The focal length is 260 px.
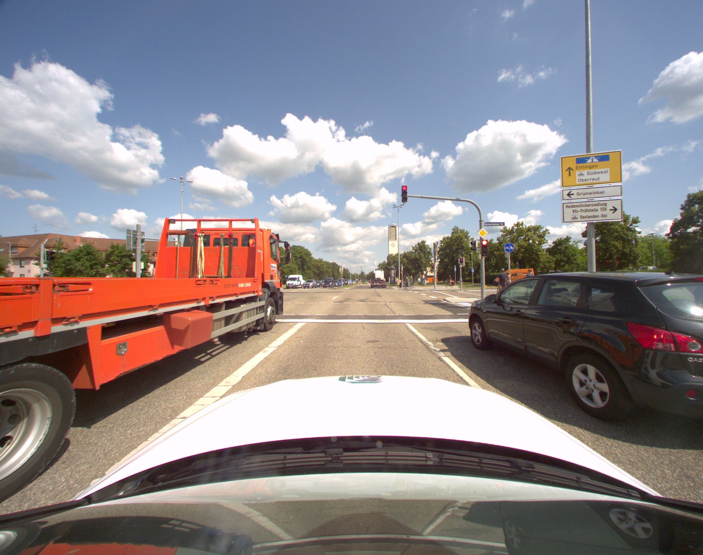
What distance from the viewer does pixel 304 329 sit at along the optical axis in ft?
24.5

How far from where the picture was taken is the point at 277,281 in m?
8.28

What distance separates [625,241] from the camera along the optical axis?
36.5 metres

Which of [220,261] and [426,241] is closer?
[220,261]

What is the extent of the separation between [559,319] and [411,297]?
48.1 ft

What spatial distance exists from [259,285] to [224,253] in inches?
49.5

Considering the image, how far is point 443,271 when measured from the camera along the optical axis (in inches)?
2903

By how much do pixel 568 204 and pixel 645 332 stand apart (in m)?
9.81

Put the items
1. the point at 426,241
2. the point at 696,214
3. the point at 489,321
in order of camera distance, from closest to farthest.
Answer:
the point at 489,321 < the point at 696,214 < the point at 426,241

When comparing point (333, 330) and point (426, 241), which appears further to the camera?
point (426, 241)

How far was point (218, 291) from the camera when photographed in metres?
4.50

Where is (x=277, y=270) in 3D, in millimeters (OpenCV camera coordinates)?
(-2486, -166, 8243)

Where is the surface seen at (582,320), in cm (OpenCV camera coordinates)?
(255, 50, 295)

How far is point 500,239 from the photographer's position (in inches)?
2111

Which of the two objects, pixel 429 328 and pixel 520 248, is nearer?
pixel 429 328

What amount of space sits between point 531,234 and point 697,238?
17391 mm

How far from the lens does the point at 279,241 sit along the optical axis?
835 centimetres

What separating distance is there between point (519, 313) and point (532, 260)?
42708mm

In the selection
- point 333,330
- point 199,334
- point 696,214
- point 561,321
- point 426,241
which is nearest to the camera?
point 561,321

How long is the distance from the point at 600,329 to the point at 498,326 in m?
1.96

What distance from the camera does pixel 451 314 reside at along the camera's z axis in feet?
33.6

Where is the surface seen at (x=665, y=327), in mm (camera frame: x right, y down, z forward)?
(2720, 445, 2310)

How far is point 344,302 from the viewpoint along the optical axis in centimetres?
1524
